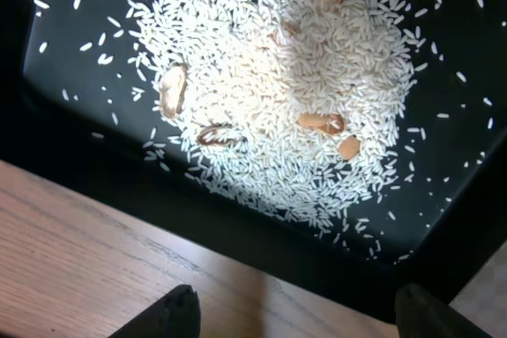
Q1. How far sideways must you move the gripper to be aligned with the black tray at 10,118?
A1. It's 14.6 centimeters left.

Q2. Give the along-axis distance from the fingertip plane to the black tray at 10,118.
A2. Roughly 10.3 centimeters ahead of the tips.

